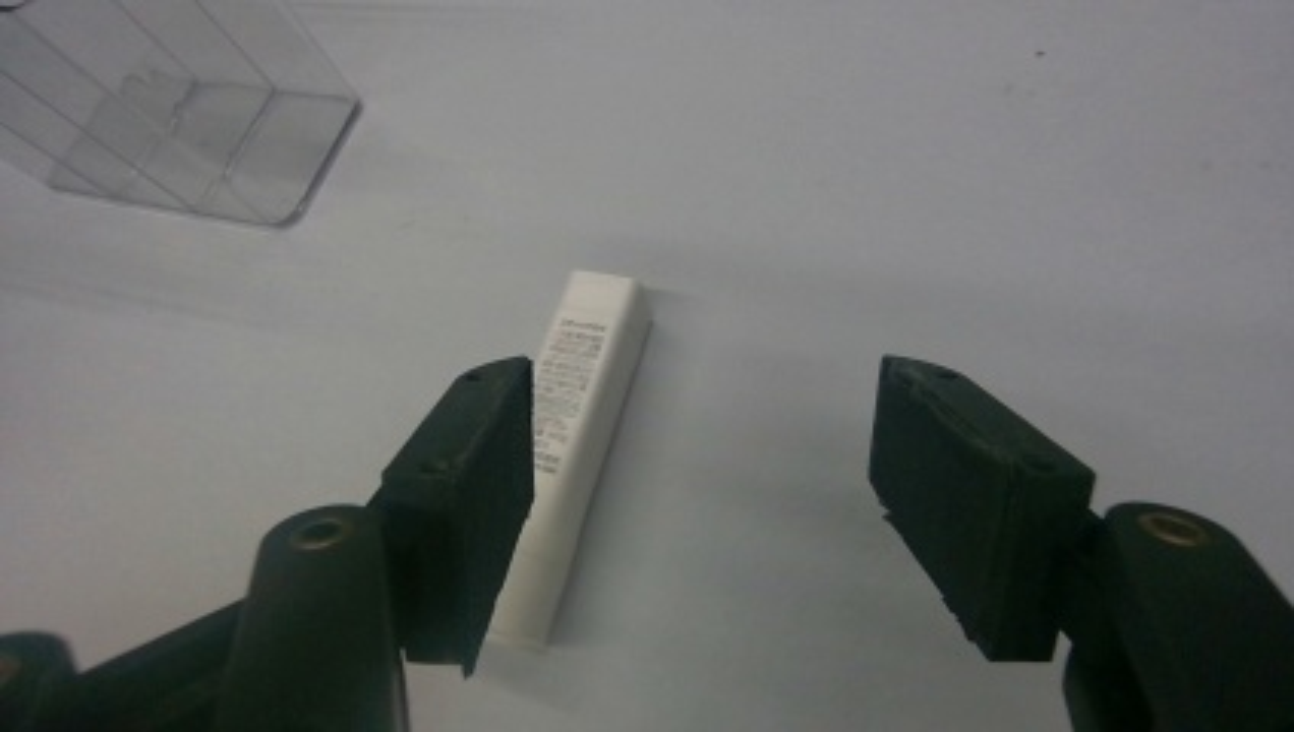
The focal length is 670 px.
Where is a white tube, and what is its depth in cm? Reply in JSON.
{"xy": [575, 443], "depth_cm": 14.6}
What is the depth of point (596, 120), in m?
0.213
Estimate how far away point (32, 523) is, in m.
0.195
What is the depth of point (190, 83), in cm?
19.2
